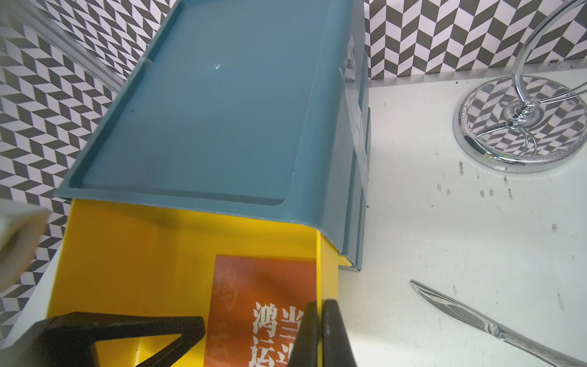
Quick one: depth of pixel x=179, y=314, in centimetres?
It's about 17.9 cm away.
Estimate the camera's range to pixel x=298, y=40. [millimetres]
Its depth is about 136 mm.
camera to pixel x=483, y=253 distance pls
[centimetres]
About 25.4 cm.
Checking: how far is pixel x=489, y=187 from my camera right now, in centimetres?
About 28.1 cm from the camera.
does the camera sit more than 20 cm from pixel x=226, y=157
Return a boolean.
false
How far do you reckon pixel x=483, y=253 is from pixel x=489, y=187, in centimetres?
That's roughly 8.7 cm.
